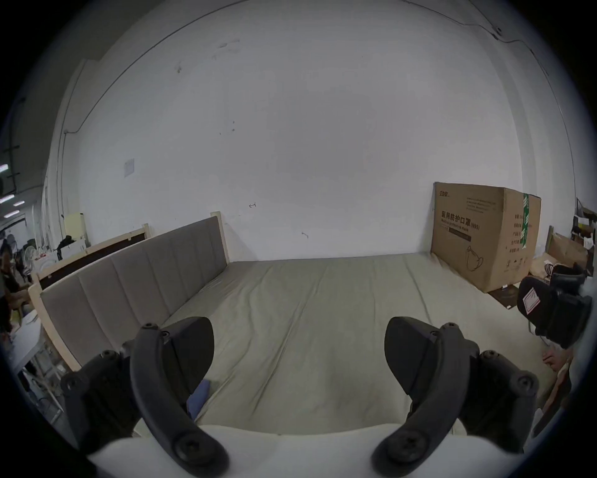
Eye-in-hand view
Input: I'm trying to figure out if the point at (216, 154) or the point at (400, 294) is closer to the camera. Which?
[a] the point at (400, 294)
[b] the point at (216, 154)
Output: a
Input: Estimate the true distance between the point at (178, 241) and the point at (444, 216).
[a] 1.547 m
[b] 0.797 m
Output: a
Input: Of the point at (337, 277) and the point at (336, 297), which lies nearer to the camera?
[a] the point at (337, 277)
[b] the point at (336, 297)
Output: b
